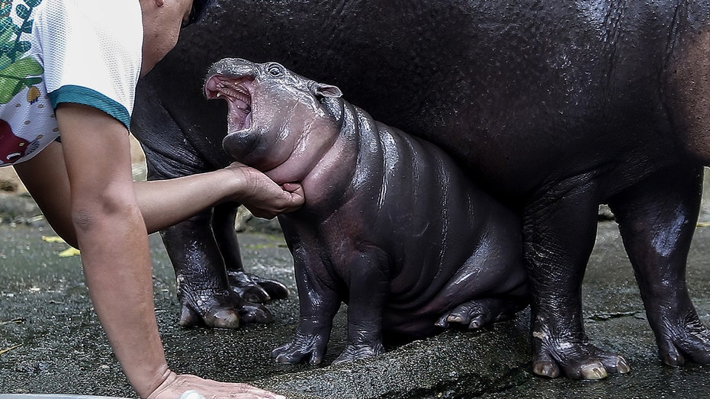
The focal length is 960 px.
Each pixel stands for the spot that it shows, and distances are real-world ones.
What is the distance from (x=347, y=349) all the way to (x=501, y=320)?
53cm

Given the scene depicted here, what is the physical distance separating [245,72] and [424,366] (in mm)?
943

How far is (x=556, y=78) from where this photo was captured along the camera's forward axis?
261 centimetres

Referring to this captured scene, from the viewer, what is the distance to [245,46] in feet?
9.77

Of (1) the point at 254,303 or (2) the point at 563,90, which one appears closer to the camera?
(2) the point at 563,90

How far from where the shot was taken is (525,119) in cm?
267

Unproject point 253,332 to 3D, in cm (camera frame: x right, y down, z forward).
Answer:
(-35, 45, 329)

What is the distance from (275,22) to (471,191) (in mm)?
779

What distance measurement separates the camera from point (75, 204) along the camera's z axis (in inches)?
73.5

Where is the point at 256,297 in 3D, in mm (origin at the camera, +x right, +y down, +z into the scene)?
(-385, 382, 3773)

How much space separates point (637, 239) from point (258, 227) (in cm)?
316

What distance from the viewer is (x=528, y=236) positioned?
2857 mm

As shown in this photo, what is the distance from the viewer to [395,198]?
2697mm

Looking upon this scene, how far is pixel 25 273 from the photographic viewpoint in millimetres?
4395

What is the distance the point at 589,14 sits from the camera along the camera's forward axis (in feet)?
8.45

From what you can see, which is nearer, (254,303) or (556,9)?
(556,9)

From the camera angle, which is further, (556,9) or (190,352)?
(190,352)

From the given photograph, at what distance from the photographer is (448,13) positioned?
8.92 ft

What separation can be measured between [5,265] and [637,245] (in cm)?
302

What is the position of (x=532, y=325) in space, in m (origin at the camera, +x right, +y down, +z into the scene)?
(0.52, 0.37, 2.83)

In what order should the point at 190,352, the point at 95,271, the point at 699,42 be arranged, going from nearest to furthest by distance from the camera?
the point at 95,271, the point at 699,42, the point at 190,352

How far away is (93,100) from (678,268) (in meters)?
1.92

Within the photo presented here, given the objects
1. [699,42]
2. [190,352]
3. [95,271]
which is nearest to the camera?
[95,271]
